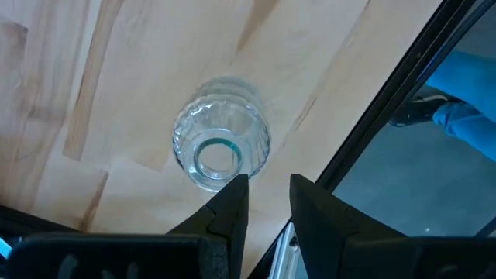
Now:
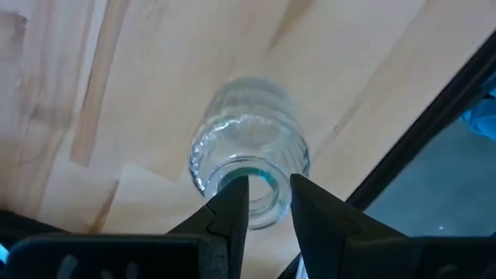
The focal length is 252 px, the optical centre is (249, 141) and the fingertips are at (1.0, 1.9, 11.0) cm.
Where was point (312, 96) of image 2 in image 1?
[274, 93]
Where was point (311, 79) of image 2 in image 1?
[272, 78]
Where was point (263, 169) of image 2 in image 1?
[231, 140]
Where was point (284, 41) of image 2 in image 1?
[249, 46]
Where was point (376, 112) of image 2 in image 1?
[329, 106]
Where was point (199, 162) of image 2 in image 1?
[180, 143]
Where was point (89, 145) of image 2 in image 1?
[81, 140]
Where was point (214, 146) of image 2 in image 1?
[191, 127]
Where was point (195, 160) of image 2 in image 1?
[177, 140]
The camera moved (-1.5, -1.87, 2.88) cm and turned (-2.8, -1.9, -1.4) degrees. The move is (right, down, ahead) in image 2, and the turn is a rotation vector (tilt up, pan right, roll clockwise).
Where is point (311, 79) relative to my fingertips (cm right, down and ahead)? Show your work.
Match in image 1: (272, 78)
Lens distortion: small
Corrected for the turn = (272, 78) rotated by (2.8, 1.9, 1.4) degrees = (283, 65)
Disparity in x = 283 - 311 = -28 px
Pixels from centre = 283 - 249 = 34 px
Depth = (focal length × move right - pixels from centre × move ahead) / disparity = (252 × (-1.5) - 34 × 2.88) / (-28) = (-378 - 97.92) / (-28) = -475.92 / (-28) = 17.0 cm
Right of the camera = (x - centre x) × depth / focal length = (311 - 249) × 17.0 / 252 = 4.2 cm
Down from the camera = (y - centre y) × depth / focal length = (79 - 141) × 17.0 / 252 = -4.2 cm
From the fingertips = (right, down, depth) - fingertips = (4.2, -4.2, 17.0) - (1.0, 1.9, 11.0) = (3.2, -6.1, 6.0) cm
Would the fingertips close on that exact spot? no
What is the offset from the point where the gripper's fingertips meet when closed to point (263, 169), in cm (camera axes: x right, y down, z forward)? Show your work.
Match in image 1: (231, 140)
Lens distortion: small
Corrected for the turn = (231, 140) rotated by (2.8, 1.9, 1.4) degrees = (240, 127)
Disparity in y = 127 - 169 = -42 px
Pixels from centre = 127 - 141 = -14 px
Depth = (focal length × move down - pixels from centre × move ahead) / disparity = (252 × (-1.87) - (-14) × 2.88) / (-42) = (-471.24 - (-40.32)) / (-42) = -430.92 / (-42) = 10.3 cm
Right of the camera = (x - centre x) × depth / focal length = (263 - 249) × 10.3 / 252 = 0.6 cm
Down from the camera = (y - centre y) × depth / focal length = (169 - 141) × 10.3 / 252 = 1.1 cm
From the fingertips = (right, down, depth) - fingertips = (0.6, 1.1, 10.3) - (1.0, 1.9, 11.0) = (-0.4, -0.8, -0.7) cm
Would the fingertips close on that exact spot? yes
